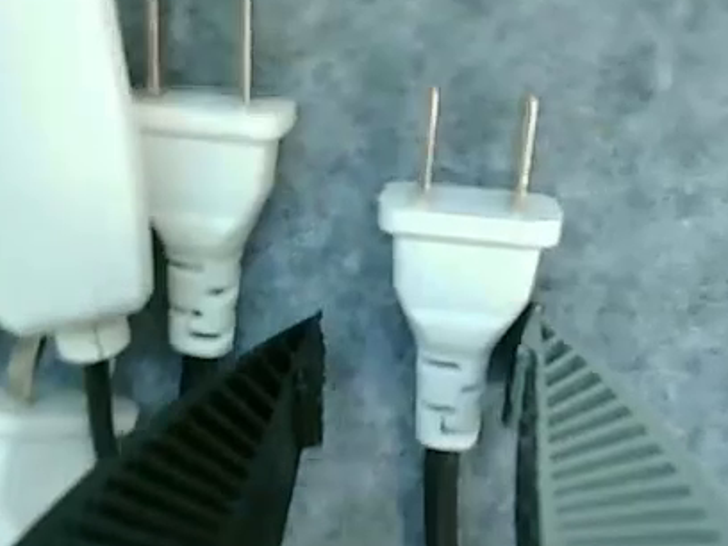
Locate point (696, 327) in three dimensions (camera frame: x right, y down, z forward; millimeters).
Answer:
(49, 8, 120)

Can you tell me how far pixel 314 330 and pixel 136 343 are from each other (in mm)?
33

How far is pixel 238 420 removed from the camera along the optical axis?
0.353ft

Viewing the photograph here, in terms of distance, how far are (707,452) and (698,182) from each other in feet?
0.138

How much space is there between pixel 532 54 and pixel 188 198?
5.4 cm

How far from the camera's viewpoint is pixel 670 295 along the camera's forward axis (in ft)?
0.392

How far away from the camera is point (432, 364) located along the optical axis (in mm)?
122

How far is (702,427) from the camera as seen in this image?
4.92 inches

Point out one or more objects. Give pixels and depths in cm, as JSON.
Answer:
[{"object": "white socket block", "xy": [27, 106], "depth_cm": 9.7}, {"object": "counter", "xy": [721, 18], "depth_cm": 11.0}, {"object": "white two-prong plug", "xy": [466, 268], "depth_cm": 11.6}]

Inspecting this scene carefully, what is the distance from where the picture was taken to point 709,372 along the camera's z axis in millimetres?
121

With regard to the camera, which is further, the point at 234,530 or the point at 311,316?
the point at 311,316

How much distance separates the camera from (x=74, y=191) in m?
0.102

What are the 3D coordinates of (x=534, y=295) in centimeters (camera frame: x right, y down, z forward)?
(2.6, 0.3, 12.5)

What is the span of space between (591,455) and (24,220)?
0.076 m

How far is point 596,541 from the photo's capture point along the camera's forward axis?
8.5 centimetres

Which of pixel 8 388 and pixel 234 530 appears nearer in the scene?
pixel 234 530

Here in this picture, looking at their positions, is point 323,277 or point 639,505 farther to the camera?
point 323,277

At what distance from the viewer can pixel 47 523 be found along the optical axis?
0.089 meters
